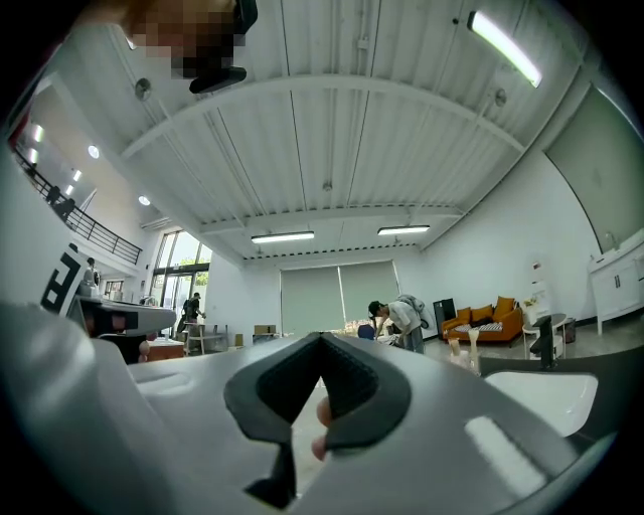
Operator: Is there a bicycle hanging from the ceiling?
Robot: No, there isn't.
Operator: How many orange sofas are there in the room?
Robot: There is one orange sofa.
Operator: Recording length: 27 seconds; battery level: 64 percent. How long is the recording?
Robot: 27 seconds.
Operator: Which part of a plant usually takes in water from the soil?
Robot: The roots usually take in water from the soil.
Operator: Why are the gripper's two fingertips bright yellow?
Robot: They aren't yellow; they're black.
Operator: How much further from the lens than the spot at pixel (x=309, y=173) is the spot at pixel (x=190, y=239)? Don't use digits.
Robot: two hundred seventy-seven centimetres
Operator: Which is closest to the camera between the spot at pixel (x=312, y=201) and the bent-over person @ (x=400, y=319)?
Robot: the bent-over person @ (x=400, y=319)
